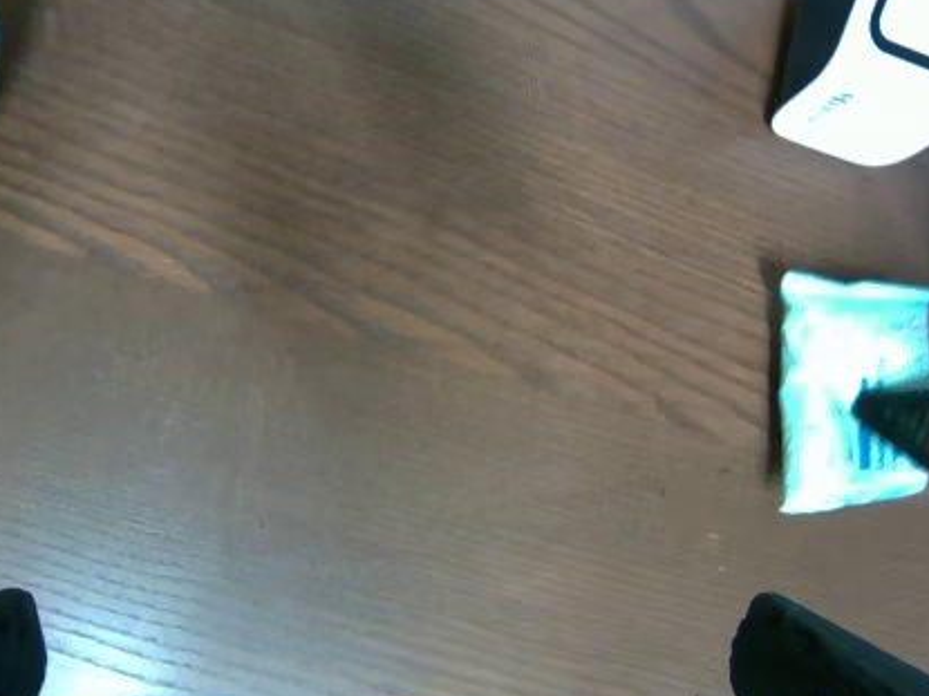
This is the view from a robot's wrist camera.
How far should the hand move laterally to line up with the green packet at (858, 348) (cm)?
27.0 cm to the right

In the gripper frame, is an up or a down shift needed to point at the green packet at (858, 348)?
down

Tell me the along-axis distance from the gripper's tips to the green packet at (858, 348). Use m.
0.305 m

